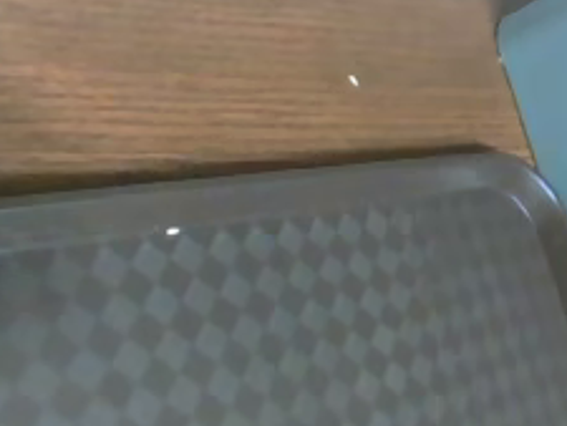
checking depth order, pixel column 452, row 409 or pixel column 167, row 288 nearer the camera?
Pixel column 167, row 288.
Would you say pixel column 477, row 205 or pixel column 99, row 54 is farther from the camera?
Pixel column 477, row 205.
From the camera, how far is pixel column 321, row 149?
395 millimeters.
